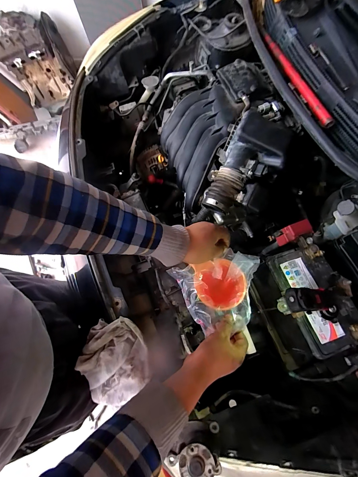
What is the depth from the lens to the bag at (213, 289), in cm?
48.4
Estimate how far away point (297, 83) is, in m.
0.55
